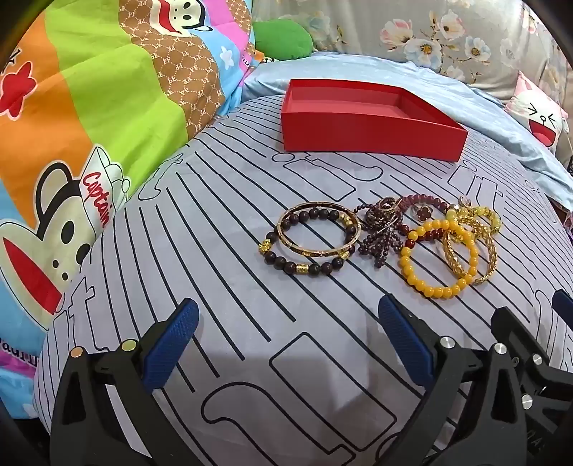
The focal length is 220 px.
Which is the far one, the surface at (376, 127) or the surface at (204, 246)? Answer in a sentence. The surface at (376, 127) is the farther one.
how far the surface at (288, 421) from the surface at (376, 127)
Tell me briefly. About 266 millimetres, straight-line.
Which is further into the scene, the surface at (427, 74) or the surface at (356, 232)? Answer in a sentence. The surface at (427, 74) is more distant.
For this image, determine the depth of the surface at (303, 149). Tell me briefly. About 240 millimetres.
